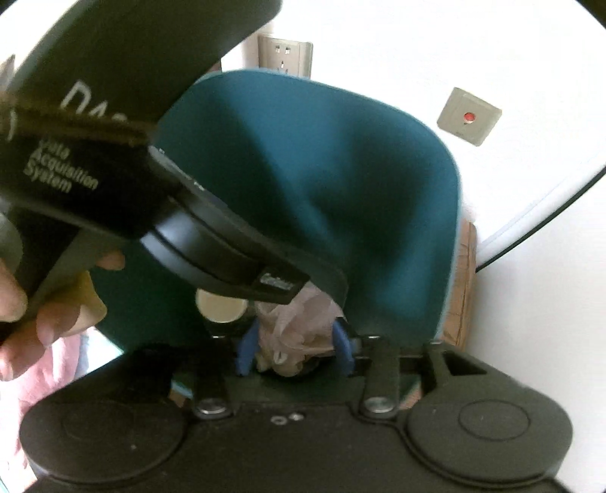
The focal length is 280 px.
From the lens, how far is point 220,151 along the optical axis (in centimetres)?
26.8

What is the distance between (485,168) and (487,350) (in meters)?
0.364

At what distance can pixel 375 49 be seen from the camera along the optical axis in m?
0.339

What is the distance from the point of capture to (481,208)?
1.757 feet

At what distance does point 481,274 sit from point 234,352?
0.661m

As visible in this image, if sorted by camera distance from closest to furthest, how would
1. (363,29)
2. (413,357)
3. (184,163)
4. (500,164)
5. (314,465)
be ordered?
(314,465), (413,357), (184,163), (363,29), (500,164)

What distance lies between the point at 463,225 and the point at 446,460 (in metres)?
0.607

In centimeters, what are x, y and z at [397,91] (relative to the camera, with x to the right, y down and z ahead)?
(18.2, -27.9, 39.5)

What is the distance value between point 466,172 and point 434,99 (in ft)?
0.596

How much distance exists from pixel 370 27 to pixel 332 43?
7.1 centimetres

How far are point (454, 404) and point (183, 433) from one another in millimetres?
60

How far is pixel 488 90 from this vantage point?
1.020 ft

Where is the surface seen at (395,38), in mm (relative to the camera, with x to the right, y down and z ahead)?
(158, -327, 306)

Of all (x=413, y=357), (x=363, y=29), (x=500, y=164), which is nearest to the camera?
(x=413, y=357)

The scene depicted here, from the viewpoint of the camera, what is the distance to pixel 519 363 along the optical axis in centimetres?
33.1

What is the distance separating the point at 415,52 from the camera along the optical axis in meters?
0.316

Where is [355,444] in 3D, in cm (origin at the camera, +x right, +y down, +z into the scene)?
(1.3, 3.6, 4.5)

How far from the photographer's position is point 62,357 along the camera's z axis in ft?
1.020

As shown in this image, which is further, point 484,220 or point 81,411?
point 484,220

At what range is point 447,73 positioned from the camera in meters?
0.324

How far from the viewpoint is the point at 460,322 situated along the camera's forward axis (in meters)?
0.443

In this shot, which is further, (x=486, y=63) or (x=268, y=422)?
(x=486, y=63)

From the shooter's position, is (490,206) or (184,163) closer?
(184,163)
